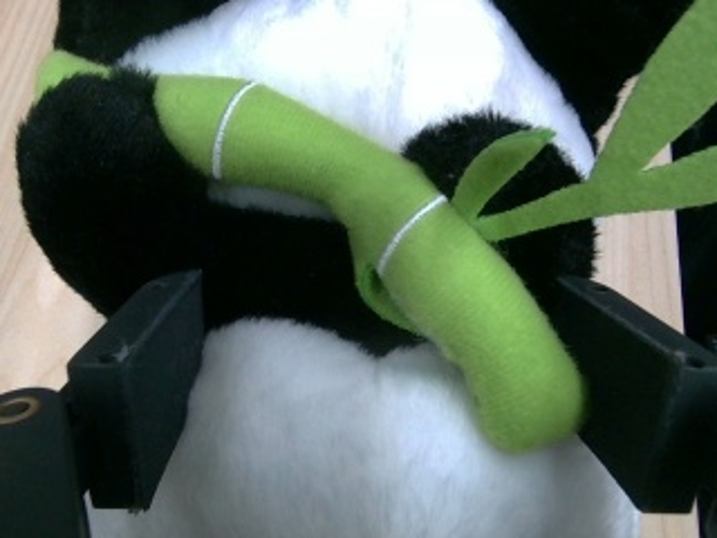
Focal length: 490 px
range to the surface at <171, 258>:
3.2in
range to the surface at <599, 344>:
3.0in
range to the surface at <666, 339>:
2.7in
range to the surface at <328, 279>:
3.1in
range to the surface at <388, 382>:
2.7in
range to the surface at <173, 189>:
2.9in
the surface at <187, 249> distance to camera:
3.2in
